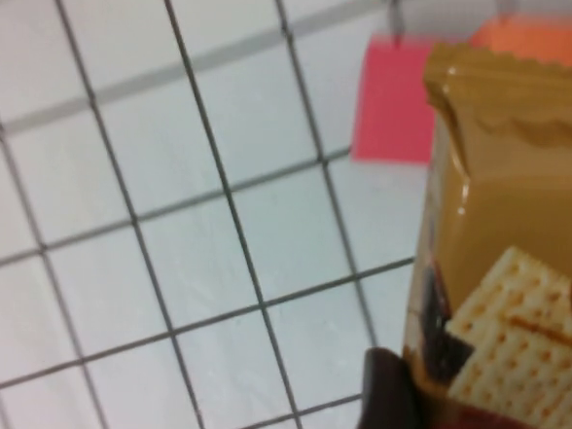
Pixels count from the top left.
Q1. Find the distance between point (397, 314) and the camera.
A1. ~25 cm

Q2. Tell me the distance from the camera to the brown cracker packet seen at (513, 232).
A2. ~7 cm

Q3. Determine whether point (486, 278) or point (147, 37) is closer to the camera.
A3. point (486, 278)

